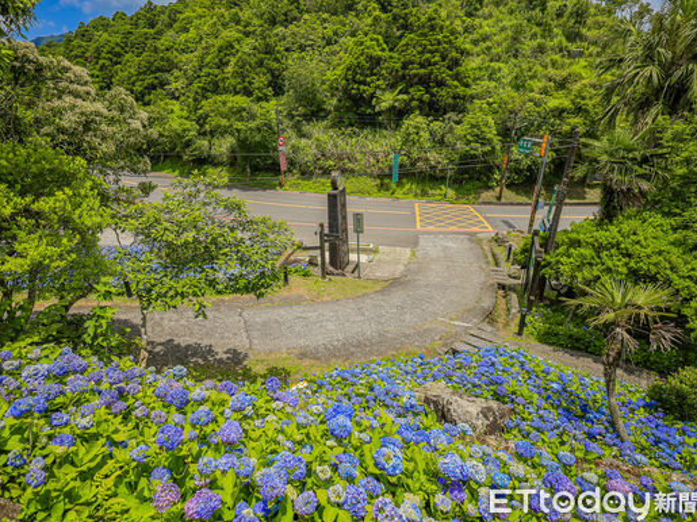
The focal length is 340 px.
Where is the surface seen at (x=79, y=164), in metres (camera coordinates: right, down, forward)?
(-4.80, -1.72, 5.80)

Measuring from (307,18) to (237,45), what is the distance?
1192 cm

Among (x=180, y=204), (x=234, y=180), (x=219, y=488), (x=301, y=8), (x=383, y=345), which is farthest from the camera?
(x=301, y=8)

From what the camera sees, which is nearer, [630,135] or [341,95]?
[630,135]

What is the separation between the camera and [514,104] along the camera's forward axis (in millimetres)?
27690

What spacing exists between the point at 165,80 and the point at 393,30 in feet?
106

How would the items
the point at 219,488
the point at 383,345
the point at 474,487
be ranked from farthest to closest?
the point at 383,345
the point at 474,487
the point at 219,488

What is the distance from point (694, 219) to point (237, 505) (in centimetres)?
1186

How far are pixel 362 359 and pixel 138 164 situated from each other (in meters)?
11.9

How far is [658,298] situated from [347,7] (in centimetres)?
5978

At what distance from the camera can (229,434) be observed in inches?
95.1

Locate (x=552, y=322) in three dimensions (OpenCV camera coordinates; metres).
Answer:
(6.04, 1.83, 10.54)

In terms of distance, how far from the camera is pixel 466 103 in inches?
1236

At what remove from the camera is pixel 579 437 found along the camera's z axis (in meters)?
4.55

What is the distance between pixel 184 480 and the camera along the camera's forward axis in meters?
2.25

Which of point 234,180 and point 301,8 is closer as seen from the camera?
point 234,180

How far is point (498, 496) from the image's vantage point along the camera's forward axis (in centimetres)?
266

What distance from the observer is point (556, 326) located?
401 inches

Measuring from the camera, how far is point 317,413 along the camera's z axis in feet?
10.3

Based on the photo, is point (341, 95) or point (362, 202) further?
point (341, 95)

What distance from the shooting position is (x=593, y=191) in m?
28.7

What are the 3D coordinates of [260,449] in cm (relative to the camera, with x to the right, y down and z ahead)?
(-68, 144, 259)

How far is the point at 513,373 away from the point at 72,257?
310 inches
